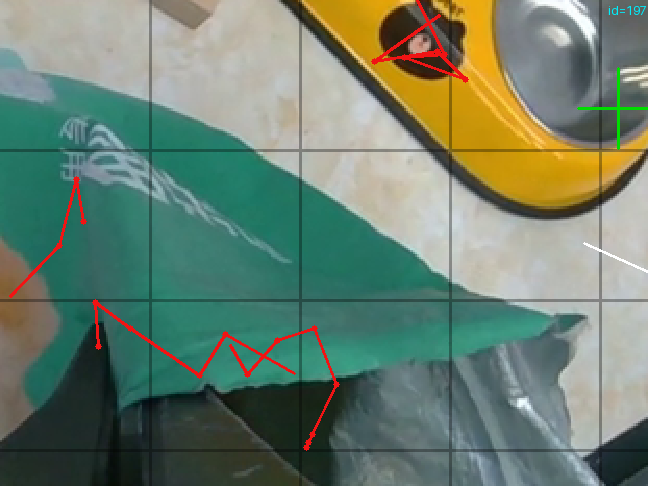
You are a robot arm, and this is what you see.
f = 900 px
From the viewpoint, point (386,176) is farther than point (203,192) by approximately 408 millimetres.
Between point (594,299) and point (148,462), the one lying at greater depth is point (594,299).
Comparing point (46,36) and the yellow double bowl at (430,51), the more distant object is the yellow double bowl at (430,51).
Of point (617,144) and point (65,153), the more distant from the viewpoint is point (617,144).
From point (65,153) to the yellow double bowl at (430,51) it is 414 millimetres.
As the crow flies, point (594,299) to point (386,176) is 174 millimetres.
